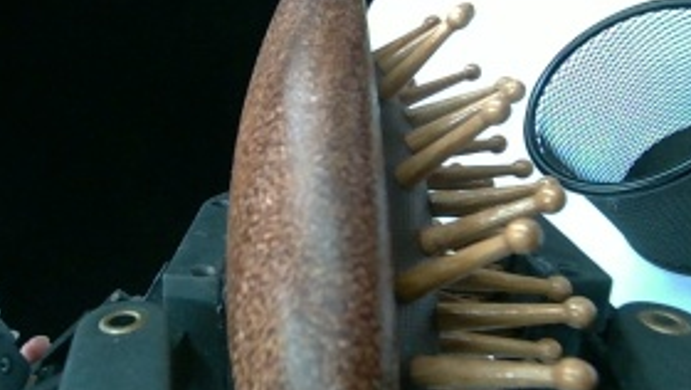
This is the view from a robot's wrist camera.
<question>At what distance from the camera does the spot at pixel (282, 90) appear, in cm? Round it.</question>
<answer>7 cm.</answer>
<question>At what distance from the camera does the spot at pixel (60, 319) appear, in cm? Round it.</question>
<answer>114 cm.</answer>
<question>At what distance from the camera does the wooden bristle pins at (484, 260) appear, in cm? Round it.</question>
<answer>7 cm.</answer>
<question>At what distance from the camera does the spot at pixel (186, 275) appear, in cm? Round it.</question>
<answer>8 cm.</answer>
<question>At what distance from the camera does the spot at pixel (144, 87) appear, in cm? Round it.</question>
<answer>121 cm.</answer>
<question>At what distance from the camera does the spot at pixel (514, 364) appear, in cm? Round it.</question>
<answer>7 cm.</answer>
